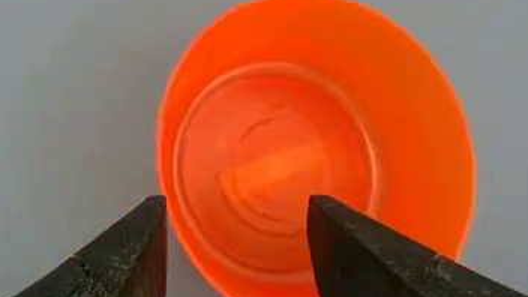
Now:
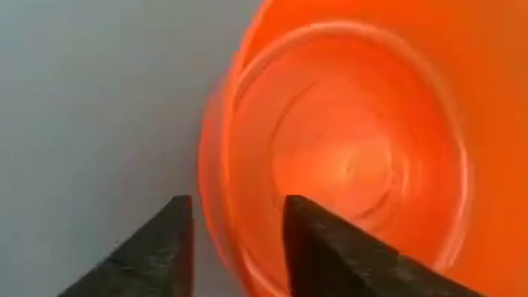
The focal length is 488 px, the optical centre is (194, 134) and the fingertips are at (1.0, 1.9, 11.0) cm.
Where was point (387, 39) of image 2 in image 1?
[301, 74]
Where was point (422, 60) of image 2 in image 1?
[330, 86]
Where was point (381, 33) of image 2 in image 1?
[296, 71]
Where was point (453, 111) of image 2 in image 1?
[361, 122]
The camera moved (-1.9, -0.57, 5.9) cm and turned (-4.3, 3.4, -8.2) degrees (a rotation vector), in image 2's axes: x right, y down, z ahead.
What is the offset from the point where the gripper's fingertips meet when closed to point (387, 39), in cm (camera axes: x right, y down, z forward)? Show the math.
Match in image 1: (301, 74)
Lens distortion: small
Without the rotation = (301, 74) rotated by (4.3, -3.4, 8.2) degrees = (282, 51)
Parallax in x = 282 - 387 = -105 px
Pixels from centre = 282 - 194 = 88 px
Depth = (focal length * move right - pixels from centre * move ahead) / parallax = (488 * (-1.9) - 88 * 5.9) / (-105) = (-927.2 - 519.2) / (-105) = -1446.4 / (-105) = 13.8 cm
Right of the camera = (x - centre x) * depth / focal length = (387 - 194) * 13.8 / 488 = 5.5 cm
Down from the camera = (y - centre y) * depth / focal length = (39 - 134) * 13.8 / 488 = -2.7 cm
Offset = (right, down, depth) - fingertips = (5.5, -2.7, 13.8) - (1.0, 1.9, 11.0) = (4.5, -4.6, 2.8) cm
Between the fingers? no
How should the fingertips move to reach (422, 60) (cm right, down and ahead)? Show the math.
Match in image 1: (330, 86)
Lens distortion: small
Without the rotation = (330, 86) rotated by (4.3, -3.4, 8.2) degrees = (308, 68)
Parallax in x = 308 - 422 = -114 px
Pixels from centre = 308 - 194 = 114 px
Depth = (focal length * move right - pixels from centre * move ahead) / parallax = (488 * (-1.9) - 114 * 5.9) / (-114) = (-927.2 - 672.6) / (-114) = -1599.8 / (-114) = 14.0 cm
Right of the camera = (x - centre x) * depth / focal length = (422 - 194) * 14.0 / 488 = 6.5 cm
Down from the camera = (y - centre y) * depth / focal length = (60 - 134) * 14.0 / 488 = -2.1 cm
Offset = (right, down, depth) - fingertips = (6.5, -2.1, 14.0) - (1.0, 1.9, 11.0) = (5.5, -4.0, 3.0) cm
Between the fingers? no
